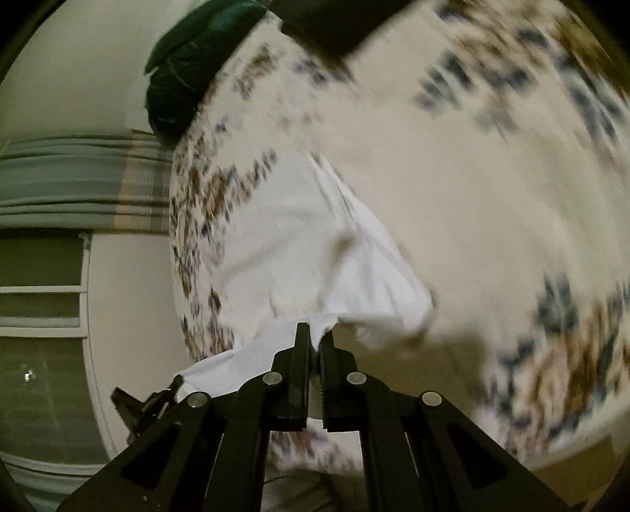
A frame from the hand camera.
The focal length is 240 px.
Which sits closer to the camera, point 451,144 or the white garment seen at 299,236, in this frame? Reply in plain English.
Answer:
The nearer one is point 451,144.
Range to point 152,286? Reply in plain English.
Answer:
Depth: 110.3 centimeters.
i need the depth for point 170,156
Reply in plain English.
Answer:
Its depth is about 162.0 centimeters.
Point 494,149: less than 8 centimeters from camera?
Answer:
No.
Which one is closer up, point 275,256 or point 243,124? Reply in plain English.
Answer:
Point 275,256 is closer to the camera.
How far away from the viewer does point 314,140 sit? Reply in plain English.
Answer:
36.3 centimeters, roughly.
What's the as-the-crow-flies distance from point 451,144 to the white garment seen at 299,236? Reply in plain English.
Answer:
My estimate is 25.7 centimeters.
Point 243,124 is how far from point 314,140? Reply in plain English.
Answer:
Estimated: 32.2 centimeters.
